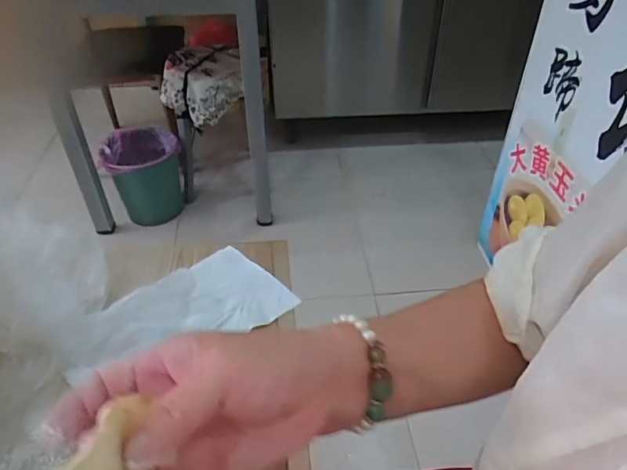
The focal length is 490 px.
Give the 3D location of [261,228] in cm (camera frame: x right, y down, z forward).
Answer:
(-17.5, -2.2, 164.0)

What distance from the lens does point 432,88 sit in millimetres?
2009

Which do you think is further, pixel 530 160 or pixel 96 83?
pixel 96 83

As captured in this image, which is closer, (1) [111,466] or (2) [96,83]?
(1) [111,466]

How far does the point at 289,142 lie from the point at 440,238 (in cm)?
70.7

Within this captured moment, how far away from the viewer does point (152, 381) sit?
0.241 meters

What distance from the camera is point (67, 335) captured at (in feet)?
1.107

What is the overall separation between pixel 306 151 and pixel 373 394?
1.825 m

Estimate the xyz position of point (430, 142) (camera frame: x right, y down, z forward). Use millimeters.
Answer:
(515, -405, 2141)

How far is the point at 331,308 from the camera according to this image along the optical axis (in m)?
1.371

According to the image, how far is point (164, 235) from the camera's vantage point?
1.666 metres

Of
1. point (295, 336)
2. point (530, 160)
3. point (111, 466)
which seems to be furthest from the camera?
point (530, 160)

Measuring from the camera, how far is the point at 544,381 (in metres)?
0.238

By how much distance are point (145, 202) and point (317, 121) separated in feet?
2.828

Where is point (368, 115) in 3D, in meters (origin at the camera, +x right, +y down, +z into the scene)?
(0.240, -0.519, 2.117)

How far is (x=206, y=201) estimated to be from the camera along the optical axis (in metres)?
1.751

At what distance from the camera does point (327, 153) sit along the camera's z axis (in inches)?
82.34

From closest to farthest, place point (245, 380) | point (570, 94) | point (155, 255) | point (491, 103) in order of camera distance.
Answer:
1. point (245, 380)
2. point (570, 94)
3. point (155, 255)
4. point (491, 103)

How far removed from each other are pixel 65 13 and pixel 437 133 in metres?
1.528

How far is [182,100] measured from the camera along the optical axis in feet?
4.879

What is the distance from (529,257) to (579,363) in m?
0.128

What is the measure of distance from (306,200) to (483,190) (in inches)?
27.18

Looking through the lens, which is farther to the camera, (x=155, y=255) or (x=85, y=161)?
(x=155, y=255)
